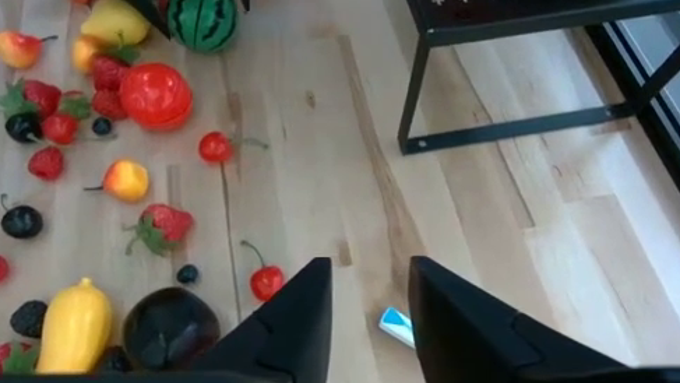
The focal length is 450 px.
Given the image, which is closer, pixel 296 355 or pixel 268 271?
pixel 296 355

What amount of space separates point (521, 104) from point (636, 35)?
0.12 metres

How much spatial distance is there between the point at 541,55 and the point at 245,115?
0.912ft

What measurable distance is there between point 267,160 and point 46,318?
18.8 cm

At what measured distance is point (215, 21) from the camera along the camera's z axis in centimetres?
38.3

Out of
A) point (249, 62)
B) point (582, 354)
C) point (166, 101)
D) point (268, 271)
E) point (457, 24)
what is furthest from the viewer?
point (249, 62)

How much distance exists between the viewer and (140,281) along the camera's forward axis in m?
0.32

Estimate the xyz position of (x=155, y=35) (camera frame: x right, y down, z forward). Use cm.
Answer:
(-17.3, -14.6, 42.7)

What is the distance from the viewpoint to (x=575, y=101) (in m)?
0.40

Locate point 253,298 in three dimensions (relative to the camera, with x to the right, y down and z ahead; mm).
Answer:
(-61, 76, 318)

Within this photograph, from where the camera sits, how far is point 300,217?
347mm

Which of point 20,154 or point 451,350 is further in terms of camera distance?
point 20,154

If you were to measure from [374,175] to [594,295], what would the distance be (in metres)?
0.18

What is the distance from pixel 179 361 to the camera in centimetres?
26.0

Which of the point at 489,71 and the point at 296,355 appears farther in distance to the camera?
the point at 489,71

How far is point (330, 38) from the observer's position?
0.43m

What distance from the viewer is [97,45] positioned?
0.39 m

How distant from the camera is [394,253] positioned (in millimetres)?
336

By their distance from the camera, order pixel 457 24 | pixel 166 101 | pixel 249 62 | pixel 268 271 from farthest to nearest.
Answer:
1. pixel 249 62
2. pixel 166 101
3. pixel 268 271
4. pixel 457 24

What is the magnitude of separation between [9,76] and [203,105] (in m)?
0.18

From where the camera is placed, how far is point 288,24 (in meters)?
0.44

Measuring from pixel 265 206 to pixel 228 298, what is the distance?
0.07 m

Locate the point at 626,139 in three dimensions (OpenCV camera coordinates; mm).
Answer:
(242, -44, 387)
